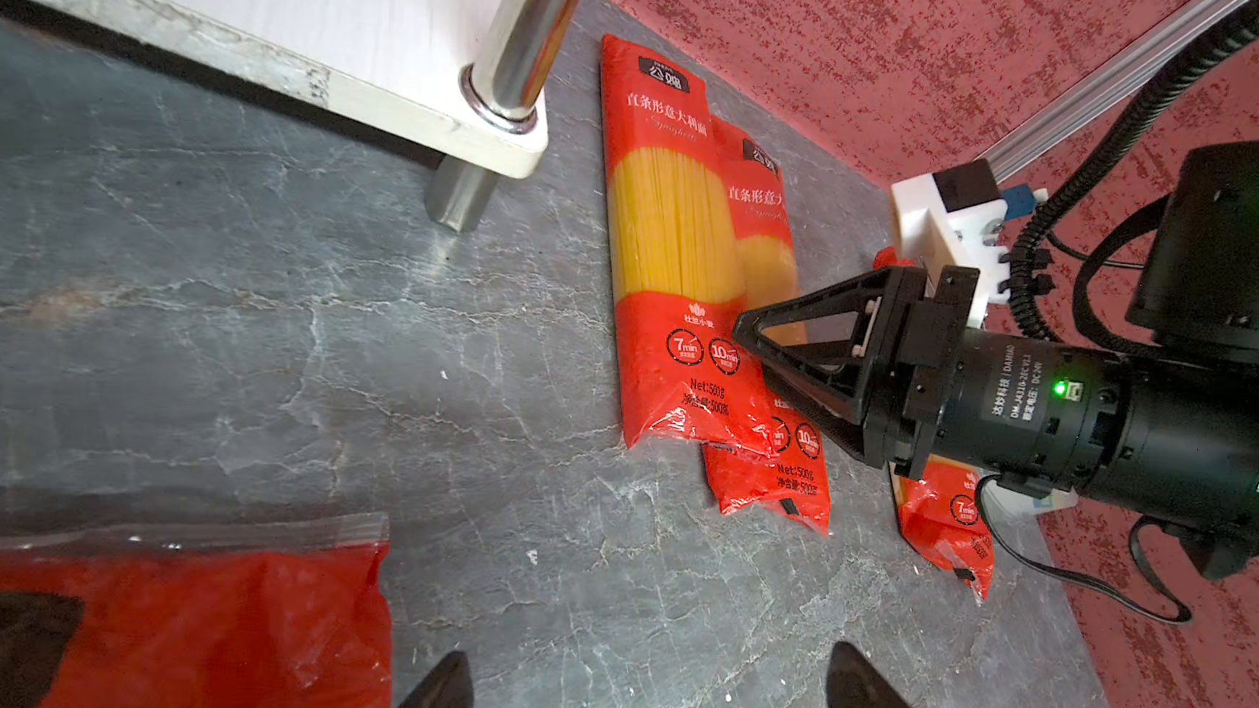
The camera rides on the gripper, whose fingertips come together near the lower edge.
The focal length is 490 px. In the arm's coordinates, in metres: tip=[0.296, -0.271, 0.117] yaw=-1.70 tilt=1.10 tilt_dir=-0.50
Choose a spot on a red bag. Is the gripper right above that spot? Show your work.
Red bag: at (183, 655)
Spot straight below the gripper: (465, 685)
Offset right in the image: about -0.075 m
Offset up in the image: about 0.005 m
Image right, in the arm's axes = (cos(yaw), sin(yaw)) = (cos(-1.70), sin(-1.70)) = (-0.129, -0.992)
Image up, in the arm's axes = (-sin(yaw), cos(yaw)) = (0.992, -0.129)
Move = offset right * image right + offset up * image up = -0.075 * (-0.129, -0.992) + 0.005 * (0.992, -0.129) = (0.015, 0.074) m
Goal = tip + move = (0.296, -0.271) + (0.015, 0.074) = (0.311, -0.197) m
Distance to move = sqrt(0.015^2 + 0.074^2) = 0.076 m
Lined up (within 0.02 m)? 0.076 >= 0.02, so no
